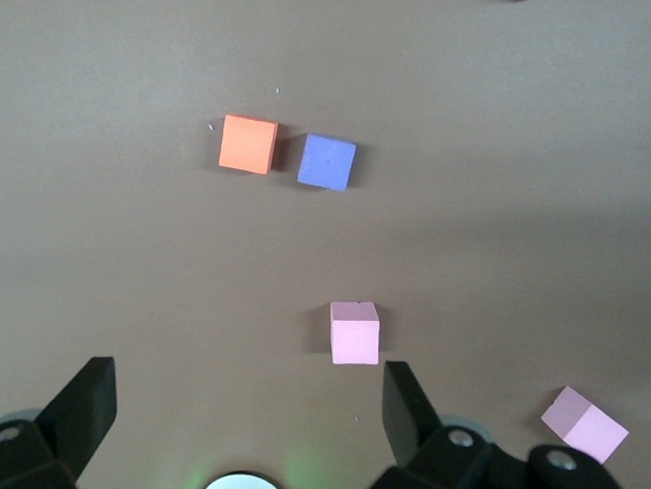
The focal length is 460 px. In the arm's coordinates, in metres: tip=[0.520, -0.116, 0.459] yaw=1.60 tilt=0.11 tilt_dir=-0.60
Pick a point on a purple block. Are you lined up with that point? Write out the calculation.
Purple block: at (326, 162)
Going straight down, the gripper lands at: (292, 197)
Gap right in the picture ≈ 0.044 m
Gap up in the picture ≈ 0.052 m
Picture right, in the arm's axes = (cos(yaw), sin(yaw)) = (cos(1.60), sin(1.60)) = (-0.029, 1.000)
Picture up, in the arm's axes = (-sin(yaw), cos(yaw)) = (-1.000, -0.029)
Move = gap right × picture right + gap up × picture up = 0.044 × (-0.029, 1.000) + 0.052 × (-1.000, -0.029) = (-0.053, 0.042) m
New position = tip + move = (0.520, -0.116) + (-0.053, 0.042) = (0.467, -0.074) m
Length of the move = √((-0.053)² + 0.042²) = 0.068 m
Lined up (within 0.02 m)? 0.068 ≥ 0.02, so no
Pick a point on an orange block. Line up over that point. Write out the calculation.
Orange block: at (248, 145)
Going straight down, the gripper lands at: (292, 197)
Gap right in the picture ≈ -0.050 m
Gap up in the picture ≈ 0.074 m
Picture right, in the arm's axes = (cos(yaw), sin(yaw)) = (cos(1.60), sin(1.60)) = (-0.029, 1.000)
Picture up, in the arm's axes = (-sin(yaw), cos(yaw)) = (-1.000, -0.029)
Move = gap right × picture right + gap up × picture up = -0.050 × (-0.029, 1.000) + 0.074 × (-1.000, -0.029) = (-0.073, -0.052) m
New position = tip + move = (0.520, -0.116) + (-0.073, -0.052) = (0.447, -0.168) m
Length of the move = √((-0.073)² + (-0.052)²) = 0.090 m
Lined up before the move (within 0.02 m)? 0.090 ≥ 0.02, so no
